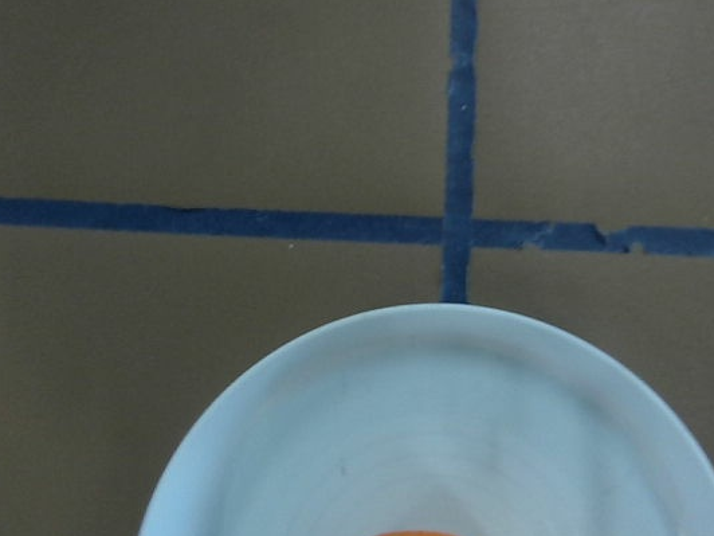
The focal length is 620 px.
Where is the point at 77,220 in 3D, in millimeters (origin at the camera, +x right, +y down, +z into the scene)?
(-99, -17, 223)

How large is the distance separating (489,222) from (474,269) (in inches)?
0.68

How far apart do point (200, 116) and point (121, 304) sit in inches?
2.84

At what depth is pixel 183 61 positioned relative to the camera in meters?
0.226

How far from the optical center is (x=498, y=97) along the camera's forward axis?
0.714 ft

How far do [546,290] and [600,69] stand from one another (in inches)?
3.18

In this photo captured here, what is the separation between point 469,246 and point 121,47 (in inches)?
5.69

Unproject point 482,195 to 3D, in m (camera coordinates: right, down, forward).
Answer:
(0.044, -0.025, 0.215)

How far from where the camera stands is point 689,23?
216mm

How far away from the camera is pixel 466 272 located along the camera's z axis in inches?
8.37

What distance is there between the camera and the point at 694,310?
20.6 cm

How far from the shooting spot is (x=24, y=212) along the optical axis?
22.5 centimetres

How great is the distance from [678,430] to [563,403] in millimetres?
34

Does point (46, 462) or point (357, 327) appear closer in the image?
point (357, 327)

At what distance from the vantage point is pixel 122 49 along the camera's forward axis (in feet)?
0.749

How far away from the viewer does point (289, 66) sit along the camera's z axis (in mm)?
224

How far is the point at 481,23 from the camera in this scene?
0.220m

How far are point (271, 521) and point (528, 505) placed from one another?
0.275 feet

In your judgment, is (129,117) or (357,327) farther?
(129,117)

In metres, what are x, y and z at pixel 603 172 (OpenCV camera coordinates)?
(0.085, -0.033, 0.213)

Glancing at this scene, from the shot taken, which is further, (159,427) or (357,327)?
(159,427)
